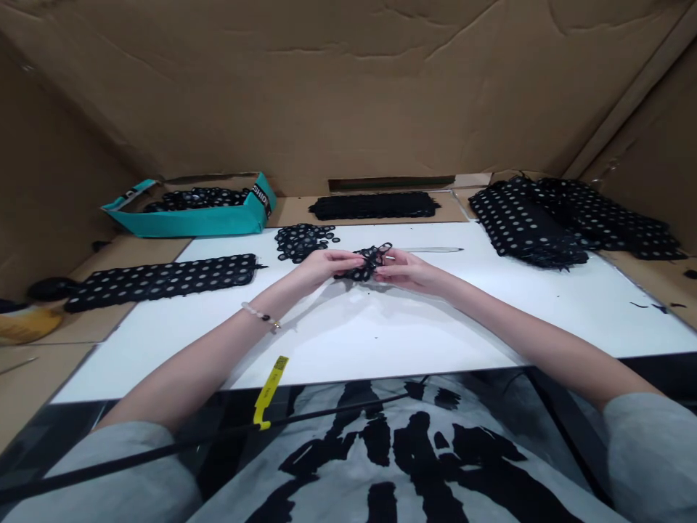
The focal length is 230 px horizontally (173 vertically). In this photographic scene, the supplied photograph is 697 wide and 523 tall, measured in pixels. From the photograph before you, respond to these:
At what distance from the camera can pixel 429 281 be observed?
1.098 feet

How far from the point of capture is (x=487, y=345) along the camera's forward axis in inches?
12.14

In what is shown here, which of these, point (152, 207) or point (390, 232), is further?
point (152, 207)

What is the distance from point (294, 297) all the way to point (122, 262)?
41.6 centimetres

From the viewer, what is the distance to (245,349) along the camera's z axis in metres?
0.313

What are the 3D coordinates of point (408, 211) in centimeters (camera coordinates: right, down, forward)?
(14.8, -16.4, 55.9)

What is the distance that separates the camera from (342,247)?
507 millimetres

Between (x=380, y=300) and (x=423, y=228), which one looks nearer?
(x=380, y=300)

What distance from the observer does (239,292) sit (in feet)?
1.459

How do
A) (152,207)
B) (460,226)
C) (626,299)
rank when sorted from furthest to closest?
(152,207) > (460,226) > (626,299)

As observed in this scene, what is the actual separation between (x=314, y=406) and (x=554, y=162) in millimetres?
915

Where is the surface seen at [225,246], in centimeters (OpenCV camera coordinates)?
(-26.6, -4.5, 54.4)

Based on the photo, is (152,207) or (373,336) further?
(152,207)

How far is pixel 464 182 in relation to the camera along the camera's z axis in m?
0.680

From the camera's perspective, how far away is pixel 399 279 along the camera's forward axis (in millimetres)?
378

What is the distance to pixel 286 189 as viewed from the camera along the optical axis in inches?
26.21

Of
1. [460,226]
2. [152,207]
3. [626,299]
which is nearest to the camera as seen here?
[626,299]

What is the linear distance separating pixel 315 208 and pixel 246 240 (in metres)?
0.191

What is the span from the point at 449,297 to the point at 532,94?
59.4 cm

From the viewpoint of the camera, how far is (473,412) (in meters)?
0.314

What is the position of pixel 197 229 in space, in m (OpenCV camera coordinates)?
(-0.322, -0.092, 0.542)

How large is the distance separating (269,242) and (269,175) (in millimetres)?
264

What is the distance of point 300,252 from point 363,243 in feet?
0.440
